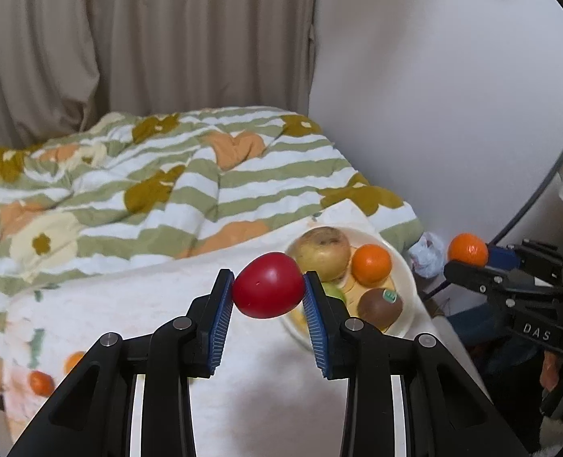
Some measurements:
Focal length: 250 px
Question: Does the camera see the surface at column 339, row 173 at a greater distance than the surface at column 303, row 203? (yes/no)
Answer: Yes.

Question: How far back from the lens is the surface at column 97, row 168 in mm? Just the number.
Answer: 667

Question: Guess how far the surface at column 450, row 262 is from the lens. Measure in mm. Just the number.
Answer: 157

